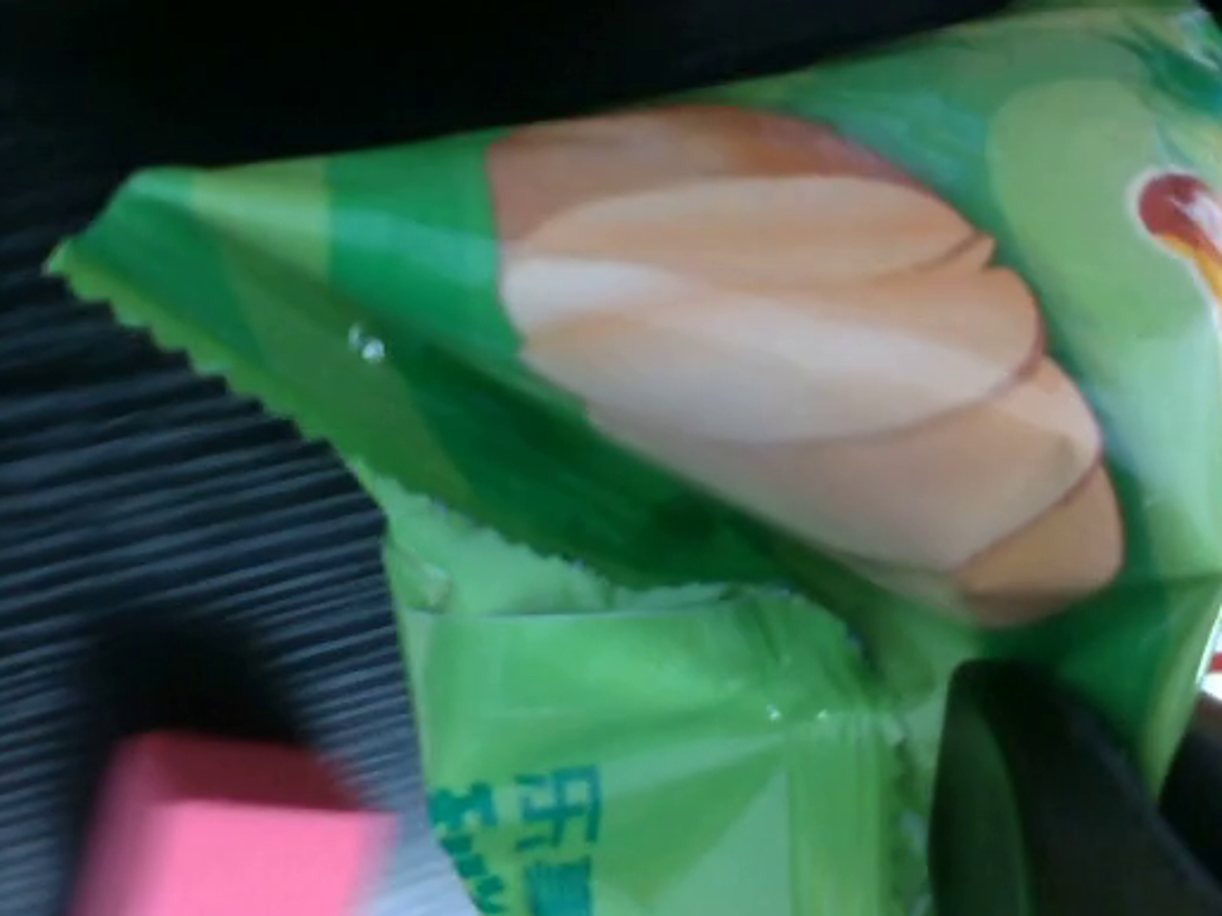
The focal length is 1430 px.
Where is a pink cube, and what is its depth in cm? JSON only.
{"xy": [233, 853], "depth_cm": 22.0}
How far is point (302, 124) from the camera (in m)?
0.25
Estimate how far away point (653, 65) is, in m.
0.28
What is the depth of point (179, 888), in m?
0.22
